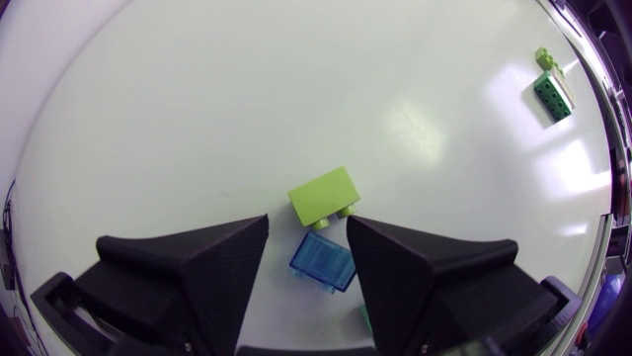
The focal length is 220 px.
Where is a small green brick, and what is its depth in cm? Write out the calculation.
Position in the image: (326, 197)
Edges: (297, 214), (353, 186)
Size in the image = √((353 - 297)² + (214 - 186)²) = 63 px
True size ≈ 3.0 cm
Distance = focal length × true size / size in the image = 220 × 3.0 / 63 = 10.5 cm
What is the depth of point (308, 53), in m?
0.166
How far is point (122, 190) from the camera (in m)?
0.144
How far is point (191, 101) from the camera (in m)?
0.161
